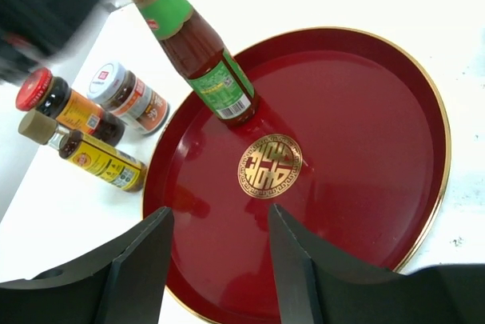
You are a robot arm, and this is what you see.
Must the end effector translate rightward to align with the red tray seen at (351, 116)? Yep.
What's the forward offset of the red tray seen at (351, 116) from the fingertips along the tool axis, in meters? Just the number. 0.141
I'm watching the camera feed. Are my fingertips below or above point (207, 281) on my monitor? Above.
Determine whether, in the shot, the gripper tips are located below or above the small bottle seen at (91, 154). Below.
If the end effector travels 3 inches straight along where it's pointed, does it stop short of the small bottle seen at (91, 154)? Yep.
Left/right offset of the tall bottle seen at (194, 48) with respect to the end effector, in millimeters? 25 left
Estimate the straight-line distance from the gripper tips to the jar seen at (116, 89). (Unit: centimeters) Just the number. 29.5
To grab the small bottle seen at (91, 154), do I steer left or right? left
